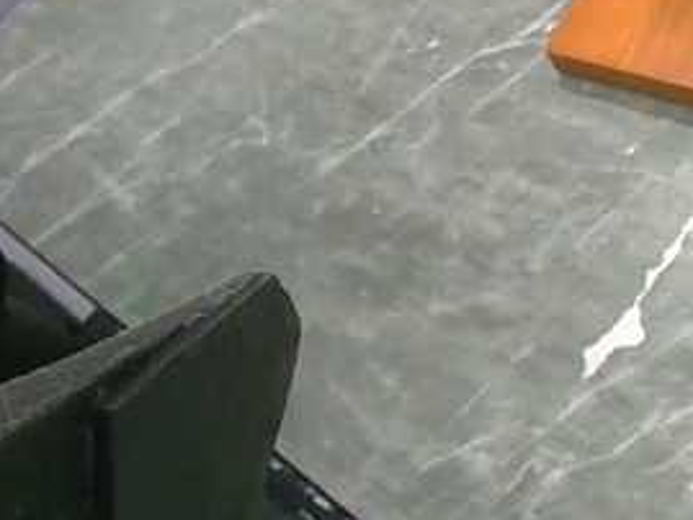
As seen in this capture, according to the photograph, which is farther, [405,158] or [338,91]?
[338,91]

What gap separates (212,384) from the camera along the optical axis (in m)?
0.134

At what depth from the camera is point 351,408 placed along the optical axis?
0.530 metres

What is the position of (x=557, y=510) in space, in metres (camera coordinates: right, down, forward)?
(0.086, 0.103, 0.458)

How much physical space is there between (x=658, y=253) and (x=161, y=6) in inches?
15.08

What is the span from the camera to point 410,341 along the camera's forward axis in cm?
53.1

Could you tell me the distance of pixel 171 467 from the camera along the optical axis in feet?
0.409

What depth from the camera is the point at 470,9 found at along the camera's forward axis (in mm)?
608

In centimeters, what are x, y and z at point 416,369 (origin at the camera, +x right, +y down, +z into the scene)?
(3.3, 4.9, 52.3)

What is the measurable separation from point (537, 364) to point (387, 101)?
183 millimetres

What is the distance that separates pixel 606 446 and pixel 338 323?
153mm

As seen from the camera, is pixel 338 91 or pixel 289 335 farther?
pixel 338 91

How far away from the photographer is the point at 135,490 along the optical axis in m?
0.116

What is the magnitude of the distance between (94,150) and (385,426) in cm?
27.7

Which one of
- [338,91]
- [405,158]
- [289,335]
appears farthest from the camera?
[338,91]

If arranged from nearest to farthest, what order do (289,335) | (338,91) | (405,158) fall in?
1. (289,335)
2. (405,158)
3. (338,91)

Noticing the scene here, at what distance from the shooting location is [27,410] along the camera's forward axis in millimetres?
106

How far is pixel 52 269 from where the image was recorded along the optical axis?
0.667m

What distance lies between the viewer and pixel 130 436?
11.5cm

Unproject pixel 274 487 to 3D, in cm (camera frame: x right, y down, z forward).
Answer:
(-2.8, 10.0, 53.2)

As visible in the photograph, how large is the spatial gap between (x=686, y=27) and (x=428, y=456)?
0.230 metres

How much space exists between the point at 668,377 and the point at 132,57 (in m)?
0.407
